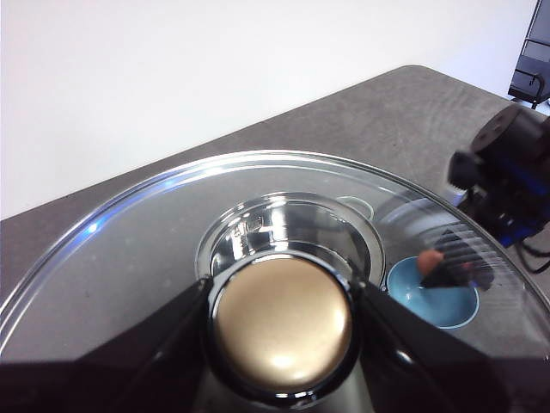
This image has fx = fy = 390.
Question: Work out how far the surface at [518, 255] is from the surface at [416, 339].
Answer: Just about 0.656m.

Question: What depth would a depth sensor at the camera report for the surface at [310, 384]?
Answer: Roughly 0.095m.

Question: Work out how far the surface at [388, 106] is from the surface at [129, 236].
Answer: Around 0.931m.

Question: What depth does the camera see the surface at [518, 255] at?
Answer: Estimated at 0.636m.

